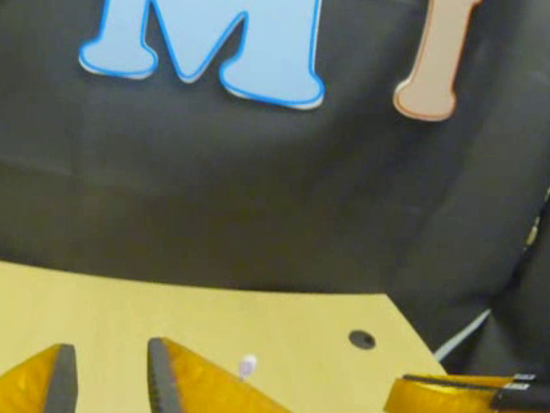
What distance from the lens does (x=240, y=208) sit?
75.0cm

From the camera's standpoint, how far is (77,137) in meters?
0.588

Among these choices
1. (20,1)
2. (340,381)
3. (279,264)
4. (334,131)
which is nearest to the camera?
(20,1)

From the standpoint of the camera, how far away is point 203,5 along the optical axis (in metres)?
0.523

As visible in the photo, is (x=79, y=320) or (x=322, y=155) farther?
(x=322, y=155)

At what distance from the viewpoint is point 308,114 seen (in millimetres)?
695

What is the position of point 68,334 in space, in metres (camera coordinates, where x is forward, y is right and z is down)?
(0.504, -0.273, 0.215)

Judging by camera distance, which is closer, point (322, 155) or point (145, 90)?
point (145, 90)

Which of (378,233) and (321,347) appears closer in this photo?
(321,347)

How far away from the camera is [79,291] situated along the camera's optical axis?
23.71 inches

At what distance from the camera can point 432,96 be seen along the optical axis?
739mm

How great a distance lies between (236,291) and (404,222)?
420 millimetres

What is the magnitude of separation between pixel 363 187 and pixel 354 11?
0.375 metres

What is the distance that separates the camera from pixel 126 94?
577mm

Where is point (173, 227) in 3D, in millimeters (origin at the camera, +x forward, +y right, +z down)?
(729, -183, 45)

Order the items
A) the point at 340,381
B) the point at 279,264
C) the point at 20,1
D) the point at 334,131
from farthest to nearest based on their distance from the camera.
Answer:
the point at 279,264
the point at 334,131
the point at 340,381
the point at 20,1

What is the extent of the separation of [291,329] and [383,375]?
0.200 m

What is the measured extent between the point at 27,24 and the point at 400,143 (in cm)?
71.5

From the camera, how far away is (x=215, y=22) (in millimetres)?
543

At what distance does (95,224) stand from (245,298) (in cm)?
32.0

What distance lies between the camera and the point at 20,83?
0.512m

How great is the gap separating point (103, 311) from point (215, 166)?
0.326 m

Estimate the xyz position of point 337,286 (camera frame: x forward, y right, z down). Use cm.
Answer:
(95.0, 15.8, 20.7)
